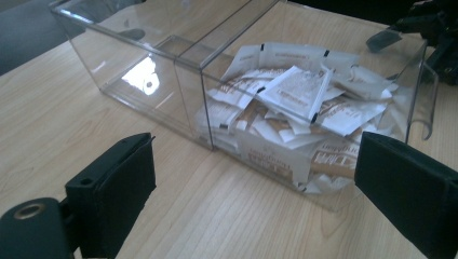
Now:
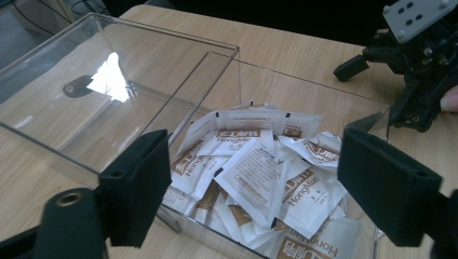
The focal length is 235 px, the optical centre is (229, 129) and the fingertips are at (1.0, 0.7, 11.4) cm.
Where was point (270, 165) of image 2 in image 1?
[311, 81]
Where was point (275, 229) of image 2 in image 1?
[313, 132]
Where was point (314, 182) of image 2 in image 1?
[348, 106]
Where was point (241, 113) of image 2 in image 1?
[284, 48]
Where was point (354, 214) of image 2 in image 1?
[385, 127]
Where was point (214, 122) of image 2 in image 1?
[256, 58]
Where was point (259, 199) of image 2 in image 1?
[300, 104]
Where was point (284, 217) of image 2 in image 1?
[321, 123]
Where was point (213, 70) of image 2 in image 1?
[262, 4]
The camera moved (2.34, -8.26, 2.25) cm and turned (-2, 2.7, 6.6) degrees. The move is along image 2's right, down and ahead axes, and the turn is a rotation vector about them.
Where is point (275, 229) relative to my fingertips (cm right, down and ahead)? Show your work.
Same point in image 1: (313, 132)
Lens distortion: small
Corrected for the turn = (313, 132) rotated by (2, -2.7, -6.6) degrees = (300, 115)
Shift in y = 115 - 229 = -114 px
Pixels from centre = 115 - 129 = -14 px
Depth = (focal length · move down - pixels from centre · move ahead) / shift = (235 · (-8.26) - (-14) · 2.25) / (-114) = (-1941.1 - (-31.5)) / (-114) = -1909.6 / (-114) = 16.8 cm
Right of the camera = (x - centre x) · depth / focal length = (275 - 229) · 16.8 / 235 = 3.3 cm
Down from the camera = (y - centre y) · depth / focal length = (229 - 129) · 16.8 / 235 = 7.1 cm
Offset = (right, down, depth) - fingertips = (3.3, 7.1, 16.8) - (1.0, 0.7, 11.4) = (2.3, 6.4, 5.4) cm
Between the fingers? no
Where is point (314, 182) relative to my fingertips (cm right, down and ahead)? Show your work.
Same point in image 1: (348, 106)
Lens distortion: small
Corrected for the turn = (348, 106) rotated by (2, -2.7, -6.6) degrees = (331, 86)
Shift in y = 86 - 182 = -96 px
Pixels from centre = 86 - 129 = -43 px
Depth = (focal length · move down - pixels from centre · move ahead) / shift = (235 · (-8.26) - (-43) · 2.25) / (-96) = (-1941.1 - (-96.75)) / (-96) = -1844.35 / (-96) = 19.2 cm
Right of the camera = (x - centre x) · depth / focal length = (314 - 229) · 19.2 / 235 = 6.9 cm
Down from the camera = (y - centre y) · depth / focal length = (182 - 129) · 19.2 / 235 = 4.3 cm
Offset = (right, down, depth) - fingertips = (6.9, 4.3, 19.2) - (1.0, 0.7, 11.4) = (5.9, 3.6, 7.8) cm
Between the fingers? no
